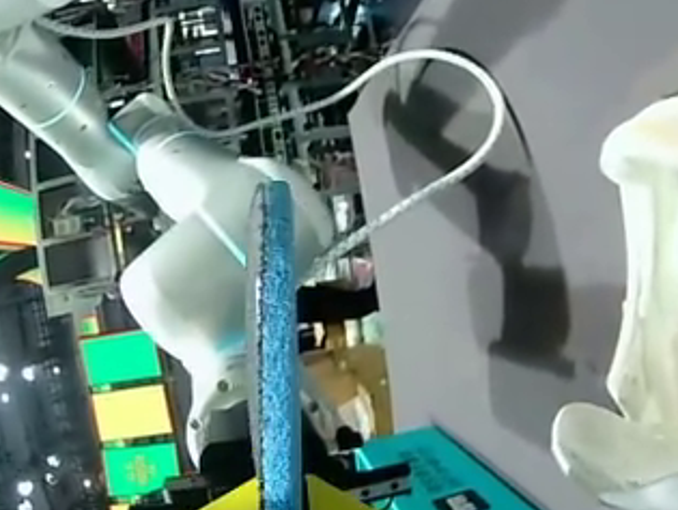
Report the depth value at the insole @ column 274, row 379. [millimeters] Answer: 88
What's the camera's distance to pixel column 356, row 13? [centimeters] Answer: 271
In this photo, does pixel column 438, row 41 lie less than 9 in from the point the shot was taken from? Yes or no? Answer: no
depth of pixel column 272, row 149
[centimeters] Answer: 239
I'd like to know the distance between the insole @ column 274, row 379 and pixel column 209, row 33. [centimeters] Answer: 289
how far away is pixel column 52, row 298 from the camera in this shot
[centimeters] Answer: 205
